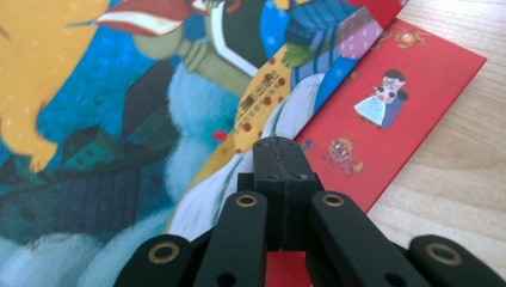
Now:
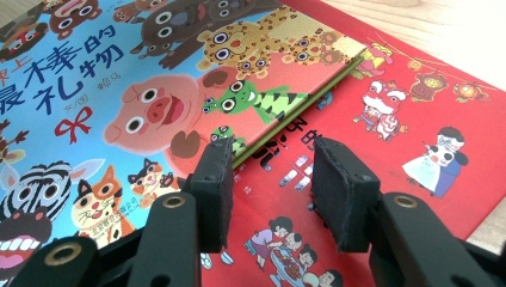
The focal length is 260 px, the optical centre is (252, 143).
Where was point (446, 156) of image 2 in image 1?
[391, 94]
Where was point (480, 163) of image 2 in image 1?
[418, 97]
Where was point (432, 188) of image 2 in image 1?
[379, 122]
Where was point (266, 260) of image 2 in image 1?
hidden
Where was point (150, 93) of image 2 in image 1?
moved
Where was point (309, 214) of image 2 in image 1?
hidden
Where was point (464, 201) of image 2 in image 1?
[405, 130]
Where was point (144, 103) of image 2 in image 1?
moved
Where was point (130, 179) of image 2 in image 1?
moved
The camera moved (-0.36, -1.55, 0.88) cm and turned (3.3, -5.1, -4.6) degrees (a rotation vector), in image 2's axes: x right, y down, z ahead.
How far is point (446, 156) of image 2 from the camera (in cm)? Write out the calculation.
In image 1: (391, 94)
Lens distortion: small
Corrected for the turn = (391, 94) rotated by (-3.3, 5.1, 4.6) degrees = (424, 120)
Disparity in y = 120 - 156 = -36 px
Pixels from centre = 120 - 143 = -23 px
Depth = (focal length × move down - pixels from centre × move ahead) / disparity = (260 × (-1.55) - (-23) × 0.88) / (-36) = (-403 - (-20.24)) / (-36) = -382.76 / (-36) = 10.6 cm
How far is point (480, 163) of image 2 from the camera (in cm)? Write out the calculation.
In image 1: (418, 97)
Lens distortion: small
Corrected for the turn = (418, 97) rotated by (-3.3, 5.1, 4.6) degrees = (454, 125)
Disparity in y = 125 - 163 = -38 px
Pixels from centre = 125 - 143 = -18 px
Depth = (focal length × move down - pixels from centre × move ahead) / disparity = (260 × (-1.55) - (-18) × 0.88) / (-38) = (-403 - (-15.84)) / (-38) = -387.16 / (-38) = 10.2 cm
